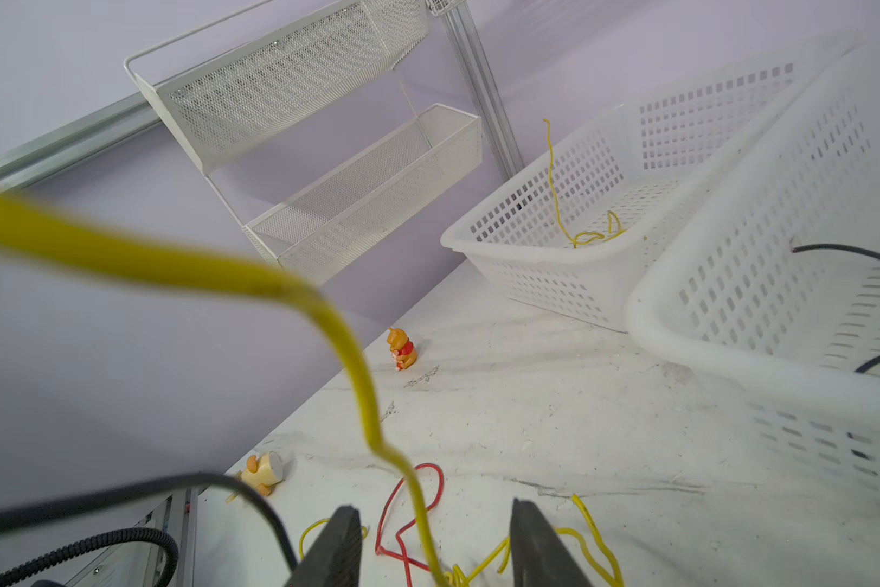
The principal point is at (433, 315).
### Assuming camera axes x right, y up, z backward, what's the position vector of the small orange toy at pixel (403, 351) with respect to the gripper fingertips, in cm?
[-3.4, 0.5, -36.3]

